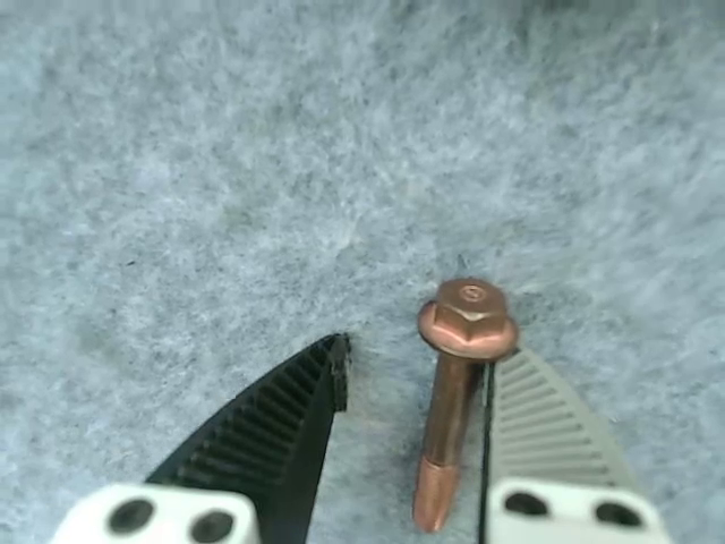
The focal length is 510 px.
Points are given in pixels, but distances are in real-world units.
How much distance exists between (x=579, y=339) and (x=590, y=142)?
4.7 cm

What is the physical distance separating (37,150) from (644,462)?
164 mm

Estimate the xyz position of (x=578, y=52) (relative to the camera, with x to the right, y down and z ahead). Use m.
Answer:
(0.039, -0.040, 0.093)

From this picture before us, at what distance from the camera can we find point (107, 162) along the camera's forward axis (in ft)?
0.350

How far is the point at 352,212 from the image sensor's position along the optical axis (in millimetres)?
111

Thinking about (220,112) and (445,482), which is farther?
(445,482)

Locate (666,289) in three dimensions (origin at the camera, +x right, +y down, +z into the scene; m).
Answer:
(0.067, 0.004, 0.114)

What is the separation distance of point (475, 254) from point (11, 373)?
12.1 centimetres

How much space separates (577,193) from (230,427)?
83mm

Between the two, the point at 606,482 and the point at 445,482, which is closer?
the point at 606,482

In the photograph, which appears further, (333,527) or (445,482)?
(333,527)

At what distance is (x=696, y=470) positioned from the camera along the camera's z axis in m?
0.137

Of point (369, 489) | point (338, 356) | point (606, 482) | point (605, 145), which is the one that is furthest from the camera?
point (369, 489)

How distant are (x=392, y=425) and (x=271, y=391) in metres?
0.046

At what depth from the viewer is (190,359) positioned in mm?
130

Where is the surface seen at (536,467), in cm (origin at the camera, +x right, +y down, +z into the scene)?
(2.8, 3.1, 8.2)

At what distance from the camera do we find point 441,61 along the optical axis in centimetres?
9.5

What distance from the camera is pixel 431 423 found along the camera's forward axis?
12.4 cm

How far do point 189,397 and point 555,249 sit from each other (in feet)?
0.325

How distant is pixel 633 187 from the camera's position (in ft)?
0.342

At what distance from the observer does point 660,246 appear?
0.359 ft

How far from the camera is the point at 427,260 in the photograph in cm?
11.5

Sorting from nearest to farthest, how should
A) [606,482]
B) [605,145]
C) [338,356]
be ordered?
[606,482] → [605,145] → [338,356]
